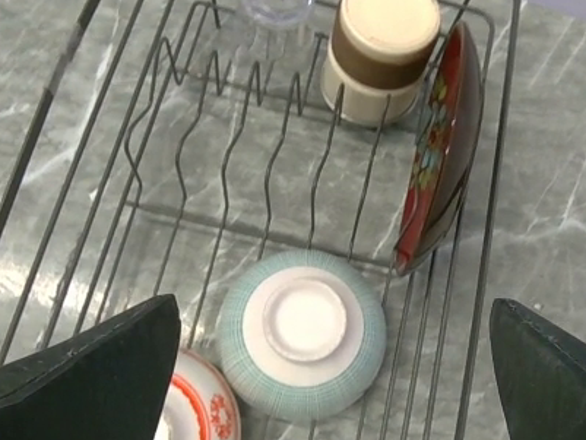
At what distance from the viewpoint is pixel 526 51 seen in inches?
19.07

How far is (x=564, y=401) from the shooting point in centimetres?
9.1

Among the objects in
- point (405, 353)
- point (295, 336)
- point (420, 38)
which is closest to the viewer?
point (295, 336)

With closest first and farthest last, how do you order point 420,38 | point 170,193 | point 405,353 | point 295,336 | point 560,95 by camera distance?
point 295,336, point 420,38, point 405,353, point 170,193, point 560,95

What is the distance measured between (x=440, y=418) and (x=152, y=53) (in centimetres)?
33.0

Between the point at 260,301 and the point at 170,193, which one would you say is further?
the point at 170,193

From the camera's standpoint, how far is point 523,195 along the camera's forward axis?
17.45 inches

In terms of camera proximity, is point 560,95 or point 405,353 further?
point 560,95

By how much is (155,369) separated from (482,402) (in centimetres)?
32.0

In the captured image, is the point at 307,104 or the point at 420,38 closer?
the point at 420,38

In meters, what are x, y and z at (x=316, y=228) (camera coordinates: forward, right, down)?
(0.430, 0.018, 0.007)

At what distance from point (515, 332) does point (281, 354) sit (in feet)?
0.710

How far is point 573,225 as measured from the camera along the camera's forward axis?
1.431ft

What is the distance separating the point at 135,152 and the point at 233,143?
73mm

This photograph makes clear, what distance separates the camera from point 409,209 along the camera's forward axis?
381mm

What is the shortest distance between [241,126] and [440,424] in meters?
0.264

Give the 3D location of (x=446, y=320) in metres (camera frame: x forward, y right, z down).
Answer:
(0.407, 0.111, 0.073)

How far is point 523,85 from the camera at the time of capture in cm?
47.4

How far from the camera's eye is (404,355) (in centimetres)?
40.2

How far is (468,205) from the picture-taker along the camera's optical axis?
1.444ft

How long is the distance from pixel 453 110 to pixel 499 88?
16.6 centimetres

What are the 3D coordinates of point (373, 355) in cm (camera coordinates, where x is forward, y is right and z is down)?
(34.2, 4.9, 8.2)

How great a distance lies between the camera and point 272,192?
0.438m
